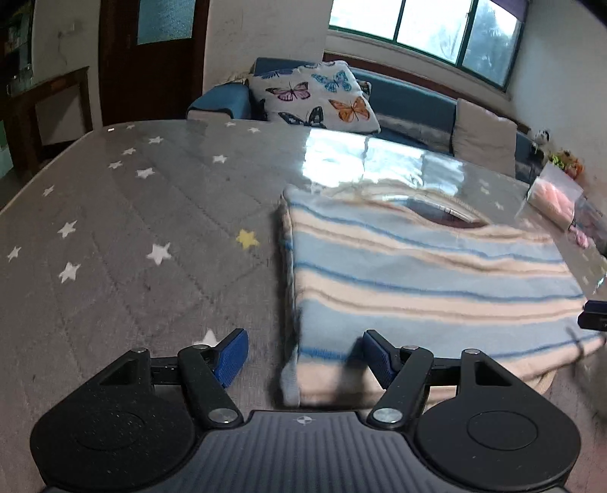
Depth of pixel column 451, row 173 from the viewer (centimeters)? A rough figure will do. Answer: Close to 46 cm.
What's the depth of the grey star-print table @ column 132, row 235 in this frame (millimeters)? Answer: Depth: 224 mm.
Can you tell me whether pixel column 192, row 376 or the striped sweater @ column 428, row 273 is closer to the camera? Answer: Pixel column 192, row 376, it seems.
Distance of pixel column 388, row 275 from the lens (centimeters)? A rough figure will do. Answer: 23 cm or so.
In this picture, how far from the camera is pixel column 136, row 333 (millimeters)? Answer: Roughly 161 mm.
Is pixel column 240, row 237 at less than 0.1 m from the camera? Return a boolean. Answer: false
